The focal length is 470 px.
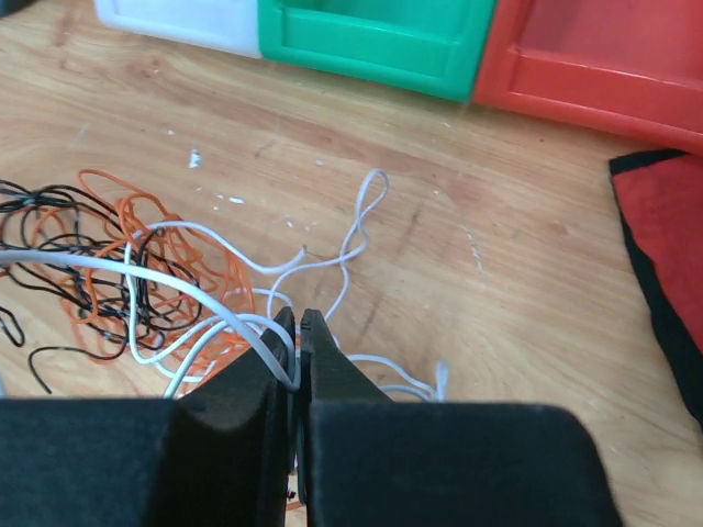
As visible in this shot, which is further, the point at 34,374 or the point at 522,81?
the point at 34,374

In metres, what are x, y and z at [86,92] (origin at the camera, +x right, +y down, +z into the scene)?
(-0.187, -0.121, 0.319)

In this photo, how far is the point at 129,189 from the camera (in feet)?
0.96

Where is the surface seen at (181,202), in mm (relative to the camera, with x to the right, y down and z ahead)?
(-105, -37, 284)

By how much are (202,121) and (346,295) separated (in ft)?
0.49

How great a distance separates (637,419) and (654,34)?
0.652 ft

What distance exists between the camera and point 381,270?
0.831 feet

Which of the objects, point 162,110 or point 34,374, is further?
point 162,110

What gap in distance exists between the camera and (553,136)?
0.839 ft

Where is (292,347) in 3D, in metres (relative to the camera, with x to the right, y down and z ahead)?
(-0.014, 0.020, 0.111)

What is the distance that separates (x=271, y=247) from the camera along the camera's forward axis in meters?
0.27

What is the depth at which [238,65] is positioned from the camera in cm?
30.2

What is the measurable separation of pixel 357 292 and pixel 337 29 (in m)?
0.14

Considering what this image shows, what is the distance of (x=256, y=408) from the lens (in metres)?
0.07

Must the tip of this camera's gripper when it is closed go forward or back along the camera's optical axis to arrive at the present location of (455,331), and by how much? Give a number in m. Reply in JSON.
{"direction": "forward", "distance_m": 0.091}

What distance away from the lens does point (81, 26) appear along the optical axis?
13.18 inches

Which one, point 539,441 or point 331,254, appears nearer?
point 539,441

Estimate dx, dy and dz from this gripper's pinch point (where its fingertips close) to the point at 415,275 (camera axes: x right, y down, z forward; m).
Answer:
(0.049, -0.013, 0.101)

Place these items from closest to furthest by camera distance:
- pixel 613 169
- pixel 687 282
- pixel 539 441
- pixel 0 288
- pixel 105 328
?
pixel 539 441, pixel 687 282, pixel 613 169, pixel 105 328, pixel 0 288

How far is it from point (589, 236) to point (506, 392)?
0.287 ft

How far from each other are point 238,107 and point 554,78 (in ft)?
0.59

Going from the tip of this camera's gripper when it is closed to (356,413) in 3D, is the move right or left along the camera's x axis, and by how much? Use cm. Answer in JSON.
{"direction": "right", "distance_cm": 1.6}

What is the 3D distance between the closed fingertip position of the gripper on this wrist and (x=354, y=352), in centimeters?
10.2

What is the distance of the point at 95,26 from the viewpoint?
1.091 ft

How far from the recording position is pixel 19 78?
33.3 cm

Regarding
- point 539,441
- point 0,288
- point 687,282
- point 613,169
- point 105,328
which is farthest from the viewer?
point 0,288
